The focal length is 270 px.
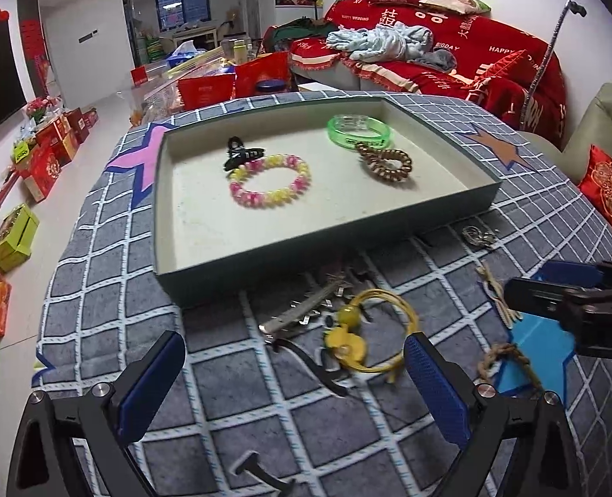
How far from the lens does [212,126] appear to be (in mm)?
264

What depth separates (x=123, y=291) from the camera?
15.5cm

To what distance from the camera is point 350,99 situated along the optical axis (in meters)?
0.306

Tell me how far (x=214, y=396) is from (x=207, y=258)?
9.4cm

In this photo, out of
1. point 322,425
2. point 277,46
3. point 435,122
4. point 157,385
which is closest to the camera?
point 157,385

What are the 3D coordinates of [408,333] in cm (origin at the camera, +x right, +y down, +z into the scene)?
(5.8, 4.7, 13.6)

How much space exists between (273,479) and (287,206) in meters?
0.184

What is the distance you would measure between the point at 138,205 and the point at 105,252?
0.059 metres

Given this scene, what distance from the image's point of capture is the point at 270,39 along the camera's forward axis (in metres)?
2.063

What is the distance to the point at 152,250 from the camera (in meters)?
0.133

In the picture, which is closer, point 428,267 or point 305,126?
point 428,267

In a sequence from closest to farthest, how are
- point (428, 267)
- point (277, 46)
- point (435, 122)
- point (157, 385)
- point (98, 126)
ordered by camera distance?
point (157, 385), point (428, 267), point (435, 122), point (277, 46), point (98, 126)

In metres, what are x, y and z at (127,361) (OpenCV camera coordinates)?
(-0.106, 0.067, 0.123)

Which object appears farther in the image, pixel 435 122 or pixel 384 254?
pixel 435 122

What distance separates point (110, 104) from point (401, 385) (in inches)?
167.68

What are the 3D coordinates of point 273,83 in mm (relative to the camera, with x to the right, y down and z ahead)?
(-87, -468, 648)

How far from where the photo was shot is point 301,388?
123 mm

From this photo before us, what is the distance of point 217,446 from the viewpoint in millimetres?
99

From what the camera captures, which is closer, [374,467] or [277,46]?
[374,467]

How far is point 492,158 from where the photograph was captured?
299 millimetres

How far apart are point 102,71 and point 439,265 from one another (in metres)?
4.855

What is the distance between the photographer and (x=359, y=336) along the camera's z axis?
13.8 cm

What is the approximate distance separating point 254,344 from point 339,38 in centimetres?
189.6
